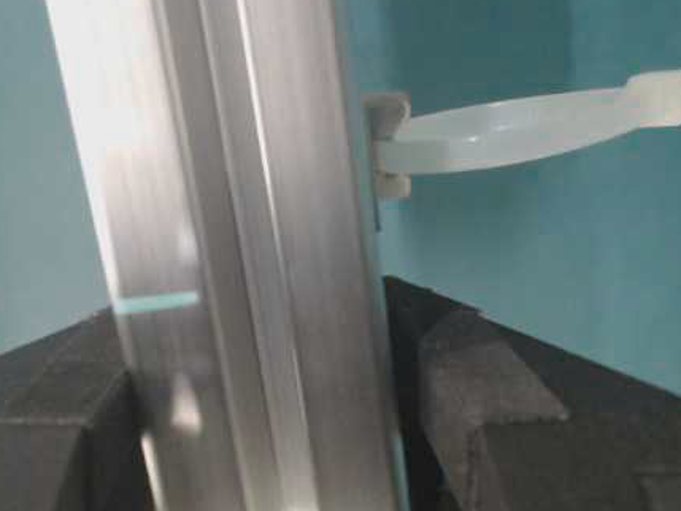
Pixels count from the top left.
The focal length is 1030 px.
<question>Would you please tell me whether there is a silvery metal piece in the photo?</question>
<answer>Yes, there is.</answer>
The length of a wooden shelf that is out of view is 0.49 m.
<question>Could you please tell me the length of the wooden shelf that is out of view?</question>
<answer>The wooden shelf is 0.49 m long.</answer>
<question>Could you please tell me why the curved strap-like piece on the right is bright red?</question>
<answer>The curved strap-like piece on the right is actually whitish and translucent, not bright red.</answer>
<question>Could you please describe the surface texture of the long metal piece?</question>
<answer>Brushed, with fine lines</answer>
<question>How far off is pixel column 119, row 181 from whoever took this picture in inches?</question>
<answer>4.2 inches</answer>
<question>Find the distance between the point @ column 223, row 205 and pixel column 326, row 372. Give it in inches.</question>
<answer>0.8 inches</answer>
